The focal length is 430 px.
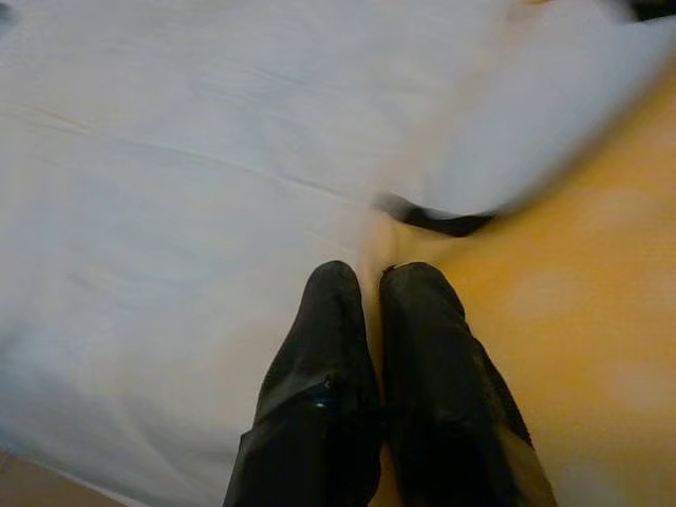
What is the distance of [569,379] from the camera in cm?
8.1

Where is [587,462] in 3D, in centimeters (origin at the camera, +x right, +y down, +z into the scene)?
(4.3, 3.7, 7.4)

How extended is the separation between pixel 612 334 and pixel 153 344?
0.149 m

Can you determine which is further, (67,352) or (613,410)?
(67,352)

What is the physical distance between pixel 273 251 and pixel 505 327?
0.329 feet

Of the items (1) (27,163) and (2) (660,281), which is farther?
(1) (27,163)

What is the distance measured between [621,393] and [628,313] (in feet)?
0.053

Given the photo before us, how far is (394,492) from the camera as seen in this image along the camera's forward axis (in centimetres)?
7.0

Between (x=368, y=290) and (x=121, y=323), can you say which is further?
(x=121, y=323)

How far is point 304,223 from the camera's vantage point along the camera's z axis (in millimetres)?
169

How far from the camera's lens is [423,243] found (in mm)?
116

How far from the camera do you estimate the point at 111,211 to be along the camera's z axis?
20.2 cm

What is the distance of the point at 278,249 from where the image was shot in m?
0.168

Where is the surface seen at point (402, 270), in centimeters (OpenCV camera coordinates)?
(1.4, 0.4, 8.9)

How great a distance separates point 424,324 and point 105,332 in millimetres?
148

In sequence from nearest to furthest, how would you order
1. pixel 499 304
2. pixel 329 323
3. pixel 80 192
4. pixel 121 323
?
pixel 329 323 < pixel 499 304 < pixel 121 323 < pixel 80 192

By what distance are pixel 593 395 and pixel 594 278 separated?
2.5cm

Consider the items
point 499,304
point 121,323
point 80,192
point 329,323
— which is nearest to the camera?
point 329,323

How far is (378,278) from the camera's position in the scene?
96 millimetres

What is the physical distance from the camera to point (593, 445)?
0.246 ft

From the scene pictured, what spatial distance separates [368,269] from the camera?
10.1cm

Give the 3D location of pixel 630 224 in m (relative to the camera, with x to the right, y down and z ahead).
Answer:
(0.065, -0.006, 0.094)

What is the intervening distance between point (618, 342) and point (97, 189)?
222 mm
